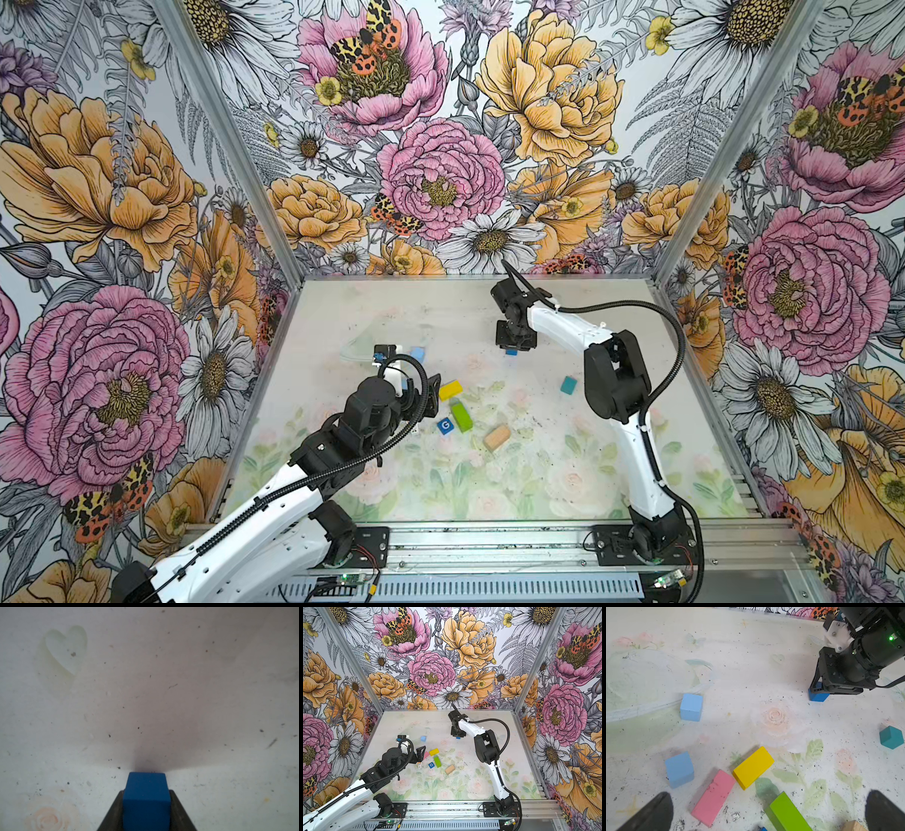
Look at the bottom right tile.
The lateral move that lines the hand up with the pink brick at (713, 797) is seven centimetres to the left.
To be level with the pink brick at (713, 797), the gripper must still advance eleven centimetres.
